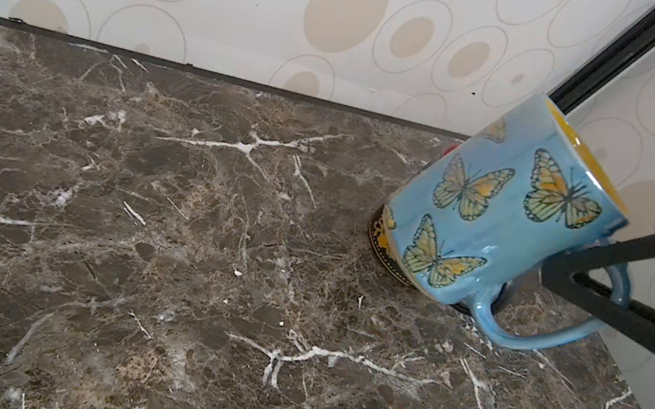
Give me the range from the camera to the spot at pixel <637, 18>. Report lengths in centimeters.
I'd say 77.1 centimeters.

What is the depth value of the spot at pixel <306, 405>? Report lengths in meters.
It's 0.378 meters away.

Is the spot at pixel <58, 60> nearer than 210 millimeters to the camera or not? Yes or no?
No

